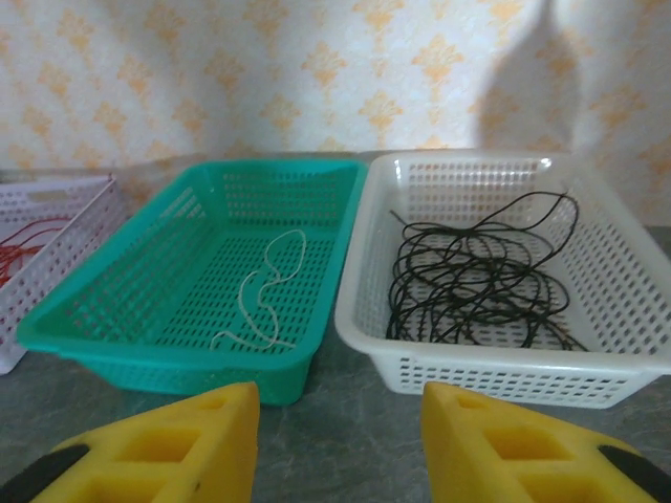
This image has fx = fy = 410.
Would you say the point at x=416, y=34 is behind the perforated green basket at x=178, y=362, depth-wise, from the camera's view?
Yes
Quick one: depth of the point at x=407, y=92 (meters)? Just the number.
0.529
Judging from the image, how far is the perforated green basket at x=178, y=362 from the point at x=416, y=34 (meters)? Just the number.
0.441
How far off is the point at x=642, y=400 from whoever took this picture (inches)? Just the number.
13.7
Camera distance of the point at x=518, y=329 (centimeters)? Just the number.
41.4
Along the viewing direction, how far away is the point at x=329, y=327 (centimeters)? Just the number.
45.0
